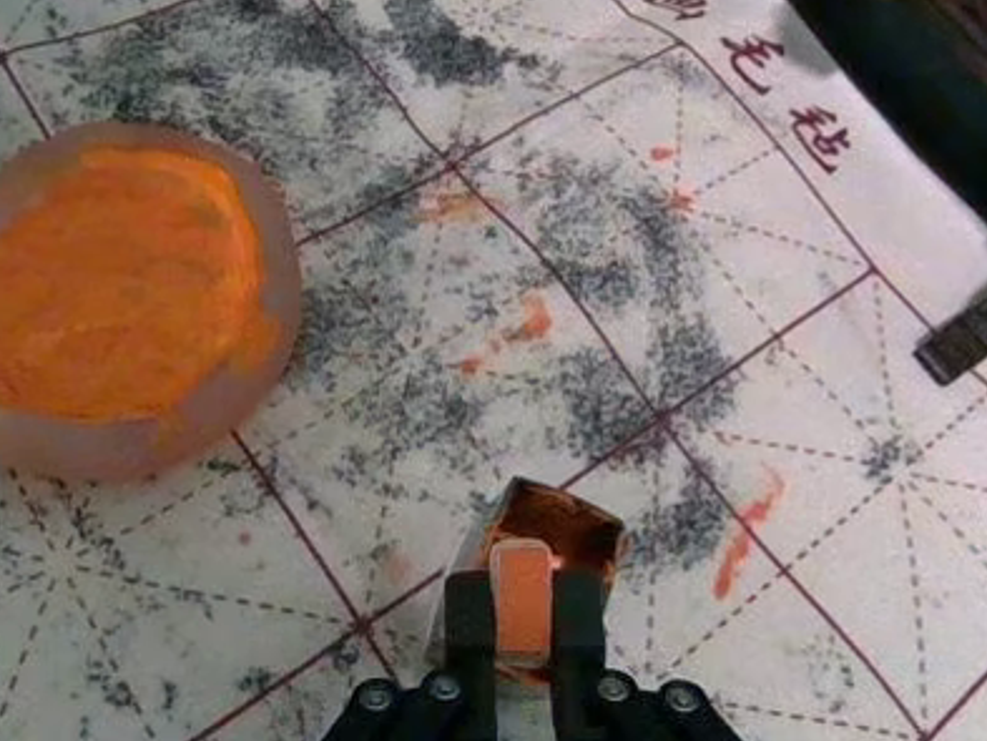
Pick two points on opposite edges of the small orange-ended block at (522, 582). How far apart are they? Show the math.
Real size ≈ 1.9 cm
Endpoints: (522, 538), (522, 666)
Size in the image = 666 − 538 = 128 px
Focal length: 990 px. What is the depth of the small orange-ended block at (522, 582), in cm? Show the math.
Distance = focal length × real size ÷ size in the image = 990 × 1.9 ÷ 128 = 14.7 cm
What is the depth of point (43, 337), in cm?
23.8
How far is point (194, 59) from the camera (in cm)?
31.2
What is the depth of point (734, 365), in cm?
28.7
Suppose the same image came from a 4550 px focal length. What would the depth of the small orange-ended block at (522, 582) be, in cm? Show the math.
Distance = focal length × real size ÷ size in the image = 4550 × 1.9 ÷ 128 = 67.5 cm
